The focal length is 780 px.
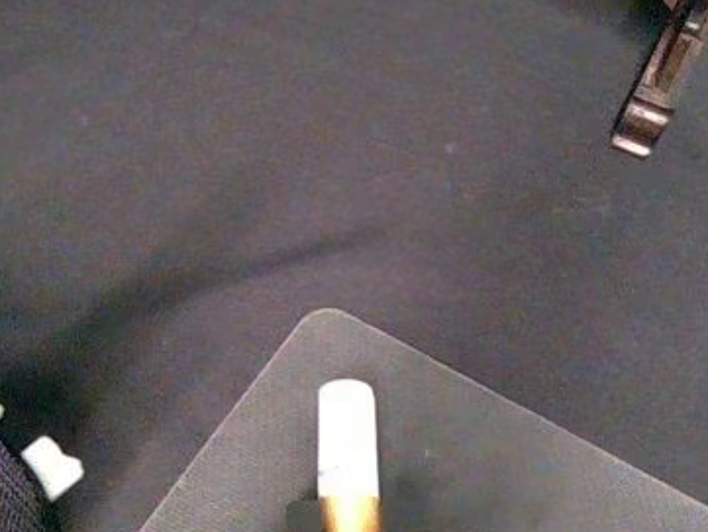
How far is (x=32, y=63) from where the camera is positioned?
28.1 centimetres

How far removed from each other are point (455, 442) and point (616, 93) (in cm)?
15.6

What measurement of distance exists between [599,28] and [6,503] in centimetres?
27.1

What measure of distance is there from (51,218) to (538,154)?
0.531 feet

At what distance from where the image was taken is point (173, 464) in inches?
7.63

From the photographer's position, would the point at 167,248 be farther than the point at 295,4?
No

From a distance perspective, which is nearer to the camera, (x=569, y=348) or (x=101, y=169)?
(x=569, y=348)

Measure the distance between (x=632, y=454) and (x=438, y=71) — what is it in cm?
15.5

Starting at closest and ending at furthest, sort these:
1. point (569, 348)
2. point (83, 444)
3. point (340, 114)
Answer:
point (83, 444) < point (569, 348) < point (340, 114)

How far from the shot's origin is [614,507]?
0.194 m

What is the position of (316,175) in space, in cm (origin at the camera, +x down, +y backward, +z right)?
(-3.0, -25.6, -1.2)

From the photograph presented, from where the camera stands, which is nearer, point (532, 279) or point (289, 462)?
point (289, 462)

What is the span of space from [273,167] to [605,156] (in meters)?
0.113

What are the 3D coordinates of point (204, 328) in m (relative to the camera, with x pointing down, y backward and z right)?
(0.018, -0.218, -0.043)

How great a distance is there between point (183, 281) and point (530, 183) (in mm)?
118

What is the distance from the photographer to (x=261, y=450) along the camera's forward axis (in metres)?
0.197

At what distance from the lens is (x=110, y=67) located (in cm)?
28.2

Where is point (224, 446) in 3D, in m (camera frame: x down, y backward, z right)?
(0.046, -0.197, -0.033)

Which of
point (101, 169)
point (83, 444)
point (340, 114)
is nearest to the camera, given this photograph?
point (83, 444)

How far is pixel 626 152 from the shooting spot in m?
0.270

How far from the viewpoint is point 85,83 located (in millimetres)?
276

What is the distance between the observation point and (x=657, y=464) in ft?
0.664

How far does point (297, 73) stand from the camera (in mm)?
285
